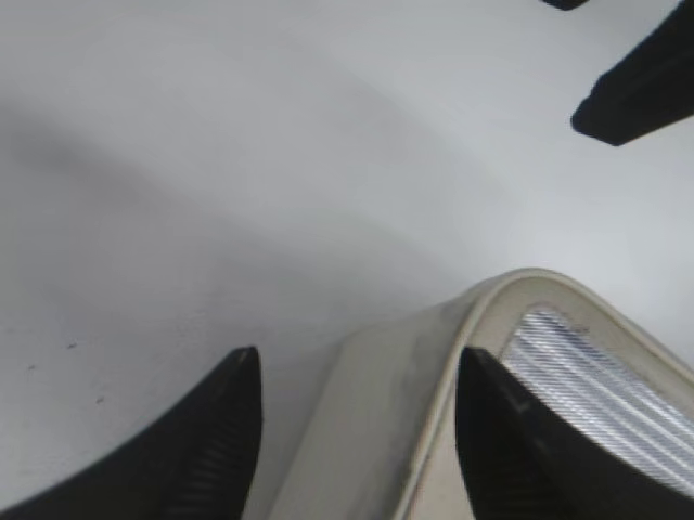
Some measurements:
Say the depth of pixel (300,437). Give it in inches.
11.4 inches.

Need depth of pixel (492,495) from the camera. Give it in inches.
3.8 inches.

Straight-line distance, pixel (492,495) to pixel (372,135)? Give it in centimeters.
28.1 centimeters.

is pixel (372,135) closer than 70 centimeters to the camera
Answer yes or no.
Yes.

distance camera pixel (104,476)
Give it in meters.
0.070 meters.

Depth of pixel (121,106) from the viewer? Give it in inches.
12.4 inches.

